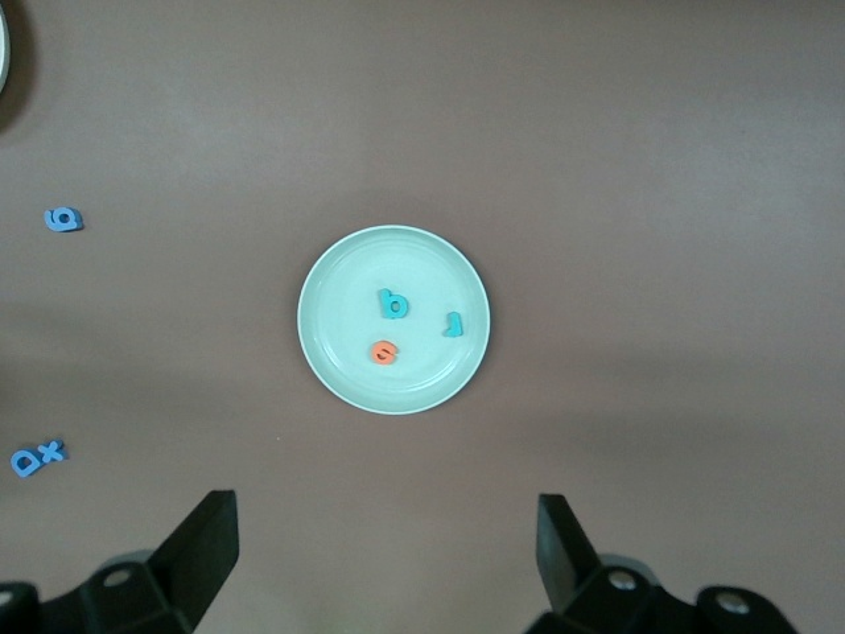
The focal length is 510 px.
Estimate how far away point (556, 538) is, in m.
0.12
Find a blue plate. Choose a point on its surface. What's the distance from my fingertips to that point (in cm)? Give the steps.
Where the fingertips would meet: pixel (392, 505), depth: about 16.4 cm
Blue plate: pixel (394, 284), depth: about 54.0 cm
Ahead = object depth - fingertip depth = 54.0 - 16.4 = 37.6 cm
Right of the fingertips: about -2.3 cm
Down from the fingertips: about -9.6 cm
Straight-line distance = sqrt(ahead^2 + right^2 + down^2) = sqrt(37.6^2 + (-2.3)^2 + (-9.6)^2) = 38.9 cm
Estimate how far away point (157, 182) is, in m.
0.53
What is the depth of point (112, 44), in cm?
50.8
